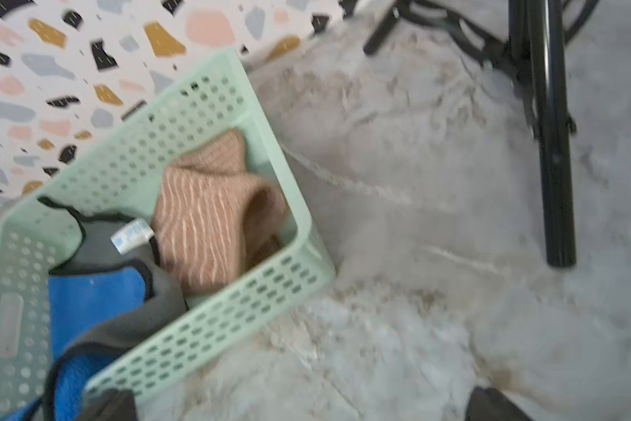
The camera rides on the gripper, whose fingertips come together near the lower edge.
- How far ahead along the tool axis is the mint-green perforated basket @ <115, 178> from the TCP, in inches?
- Looks like 13.5 inches.
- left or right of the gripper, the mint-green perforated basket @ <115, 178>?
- left
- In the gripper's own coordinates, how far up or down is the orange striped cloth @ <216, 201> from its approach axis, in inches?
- The gripper's vertical error to the orange striped cloth @ <216, 201>, expressed in its own frame, is 2.9 inches down.
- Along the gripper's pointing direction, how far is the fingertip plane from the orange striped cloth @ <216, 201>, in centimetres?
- It's 24.0 centimetres.
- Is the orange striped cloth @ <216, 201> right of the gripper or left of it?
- Easy: left.
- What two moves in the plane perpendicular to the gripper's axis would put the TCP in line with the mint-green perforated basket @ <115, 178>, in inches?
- It's 9.0 inches to the left and 3.9 inches down.
